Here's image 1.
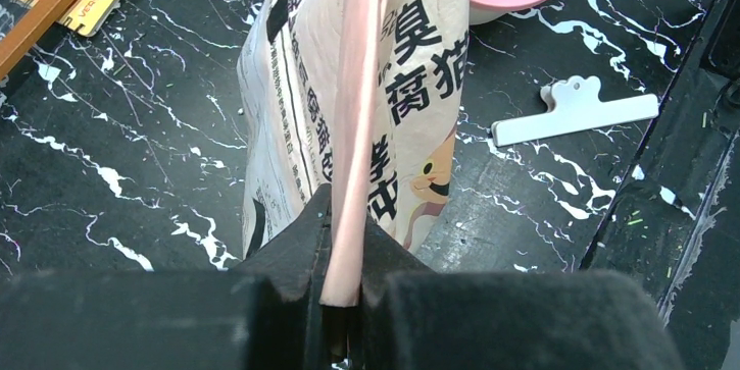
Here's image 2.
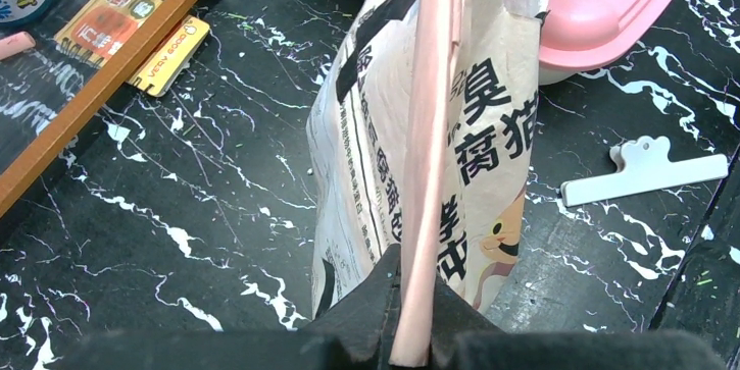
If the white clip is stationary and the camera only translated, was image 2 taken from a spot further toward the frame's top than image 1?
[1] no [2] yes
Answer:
2
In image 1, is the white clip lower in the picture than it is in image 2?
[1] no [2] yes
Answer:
1
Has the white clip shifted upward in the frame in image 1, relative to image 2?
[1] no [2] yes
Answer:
2
